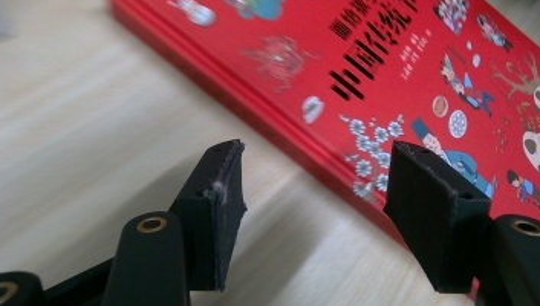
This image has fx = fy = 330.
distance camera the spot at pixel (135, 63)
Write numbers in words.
Thirteen centimetres

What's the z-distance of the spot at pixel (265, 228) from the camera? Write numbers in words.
Twelve centimetres

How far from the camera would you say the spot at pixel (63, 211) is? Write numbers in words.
Ten centimetres

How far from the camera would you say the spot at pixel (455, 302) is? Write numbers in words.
Thirteen centimetres

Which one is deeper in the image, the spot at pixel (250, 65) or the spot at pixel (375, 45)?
The spot at pixel (375, 45)

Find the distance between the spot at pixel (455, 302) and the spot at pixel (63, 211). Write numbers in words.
Fifteen centimetres

